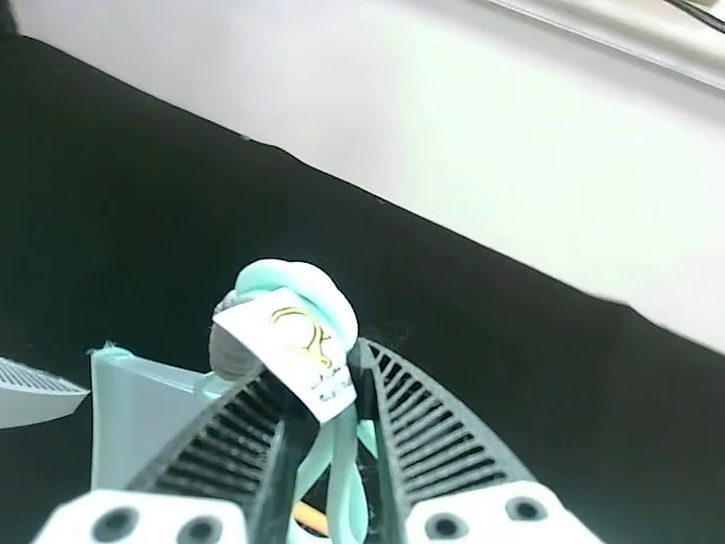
> Which is nearest the camera out of the point at (93, 212) and the point at (20, 477)?
The point at (20, 477).
> Which is nearest the camera out of the point at (259, 389) and the point at (500, 212)?
The point at (259, 389).
> Which is nearest the camera out of the point at (165, 171) and the point at (539, 513)?
The point at (539, 513).
> what is distance of the point at (35, 235) to the camera
Report lengths in mm.
Approximately 472 mm.
> Give the 3D distance separating the point at (93, 212) and the point at (35, 235). Report lengths in mm.
Approximately 53 mm.
